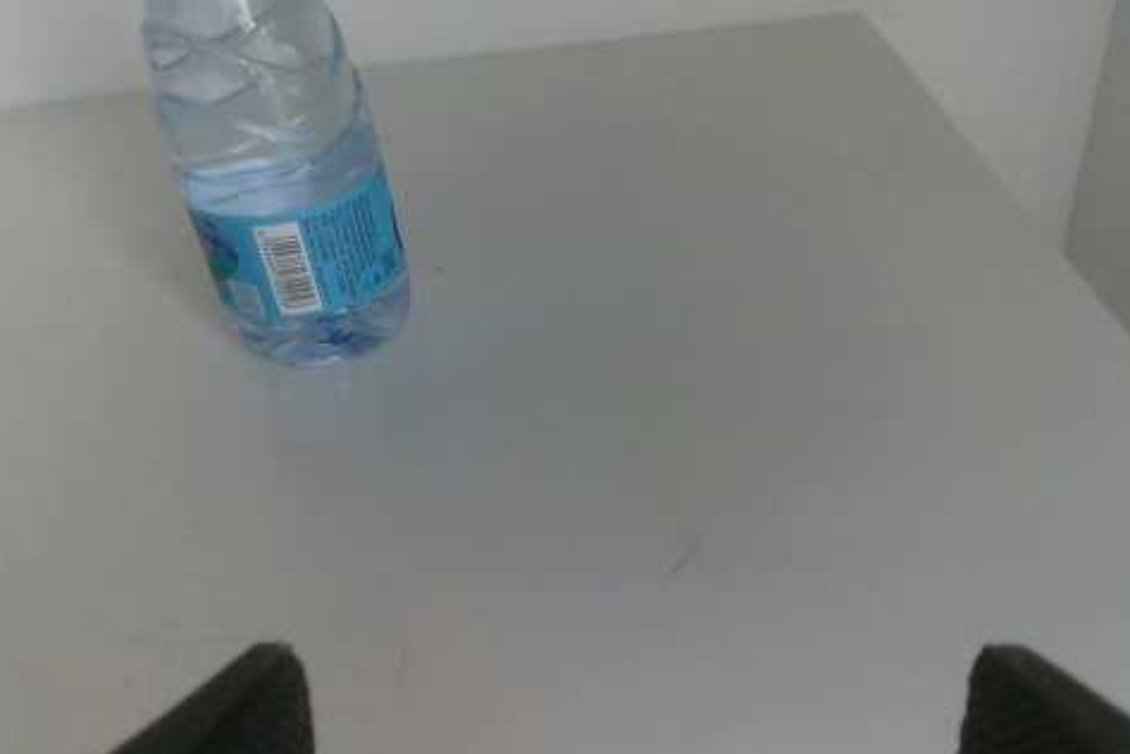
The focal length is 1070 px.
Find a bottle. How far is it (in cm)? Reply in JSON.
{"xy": [261, 108], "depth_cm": 32.8}
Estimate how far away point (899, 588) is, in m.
0.281
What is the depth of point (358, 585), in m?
0.297
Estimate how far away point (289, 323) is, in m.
0.367
